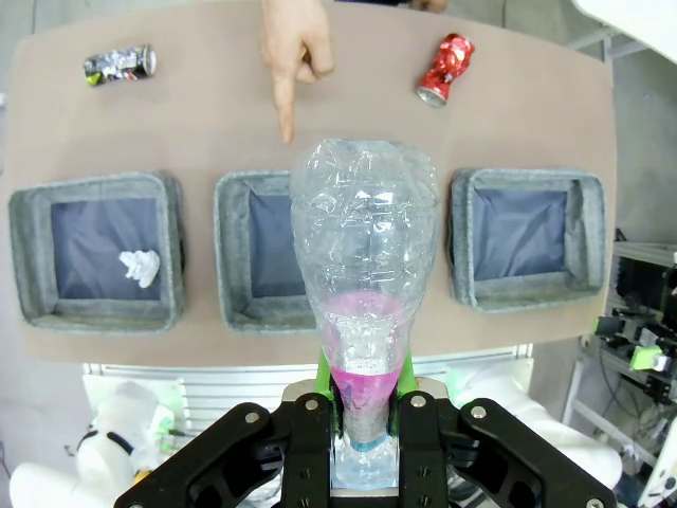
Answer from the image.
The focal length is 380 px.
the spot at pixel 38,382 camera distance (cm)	135.3
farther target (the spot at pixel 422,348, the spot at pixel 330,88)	spot at pixel 422,348
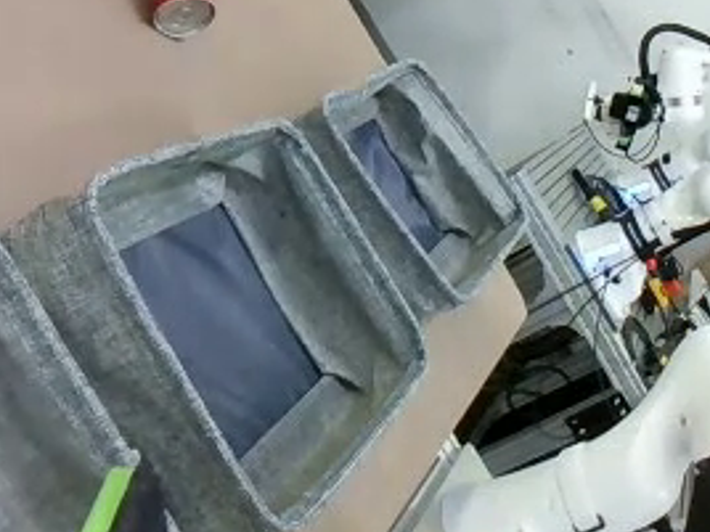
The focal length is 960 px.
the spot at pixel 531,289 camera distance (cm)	202.5
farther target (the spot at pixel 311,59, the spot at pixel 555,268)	spot at pixel 555,268
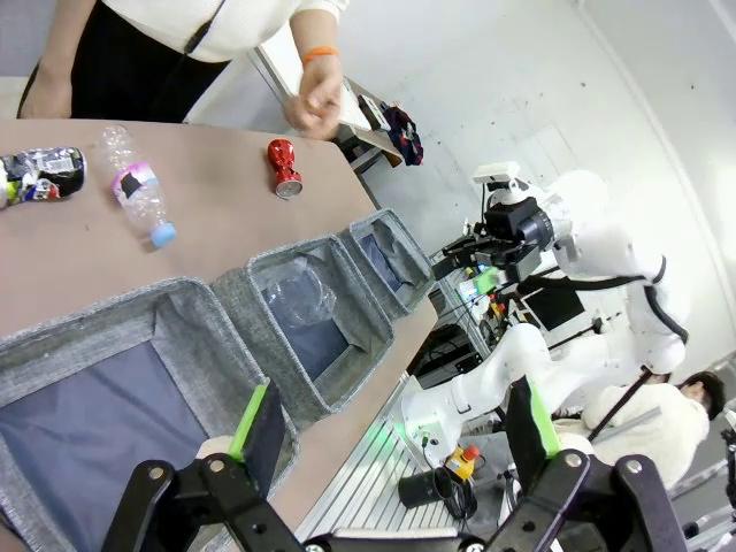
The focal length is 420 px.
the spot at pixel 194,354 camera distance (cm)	42.8
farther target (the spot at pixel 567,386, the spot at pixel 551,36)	spot at pixel 551,36
